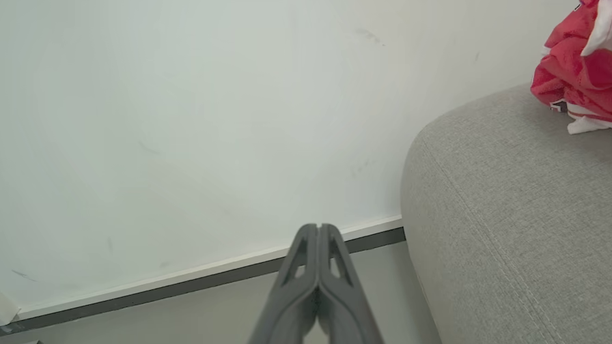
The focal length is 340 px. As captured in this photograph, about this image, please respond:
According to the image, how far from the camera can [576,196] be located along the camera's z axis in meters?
0.236

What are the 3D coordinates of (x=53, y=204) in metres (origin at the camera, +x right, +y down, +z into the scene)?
(-0.515, 0.066, 0.687)

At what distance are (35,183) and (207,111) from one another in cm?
38.6

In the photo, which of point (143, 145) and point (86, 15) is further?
point (143, 145)

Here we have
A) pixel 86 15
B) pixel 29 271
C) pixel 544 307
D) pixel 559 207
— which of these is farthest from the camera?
pixel 29 271

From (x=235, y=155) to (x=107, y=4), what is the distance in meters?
0.290

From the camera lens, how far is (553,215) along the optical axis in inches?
9.27

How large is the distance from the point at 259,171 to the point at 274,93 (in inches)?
6.06

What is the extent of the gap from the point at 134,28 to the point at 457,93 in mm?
524

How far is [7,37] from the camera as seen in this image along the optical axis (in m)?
0.539

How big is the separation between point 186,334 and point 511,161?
70.9 centimetres

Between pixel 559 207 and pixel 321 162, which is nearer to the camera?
pixel 559 207

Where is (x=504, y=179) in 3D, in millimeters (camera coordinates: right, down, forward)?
(178, 6, 291)

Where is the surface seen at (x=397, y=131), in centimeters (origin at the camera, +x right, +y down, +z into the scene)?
(16.4, -7.3, 60.9)

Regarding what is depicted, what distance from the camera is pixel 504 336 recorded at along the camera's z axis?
0.698 ft

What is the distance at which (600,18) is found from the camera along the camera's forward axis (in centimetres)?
21.9

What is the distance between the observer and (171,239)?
73.1cm

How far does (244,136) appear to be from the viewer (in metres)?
0.616

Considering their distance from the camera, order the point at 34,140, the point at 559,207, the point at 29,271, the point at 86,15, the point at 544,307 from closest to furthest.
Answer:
the point at 544,307 < the point at 559,207 < the point at 86,15 < the point at 34,140 < the point at 29,271

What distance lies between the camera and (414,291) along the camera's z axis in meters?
0.608

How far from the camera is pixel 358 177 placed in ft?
2.152

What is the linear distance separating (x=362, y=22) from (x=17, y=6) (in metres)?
0.512

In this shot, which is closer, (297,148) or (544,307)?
(544,307)
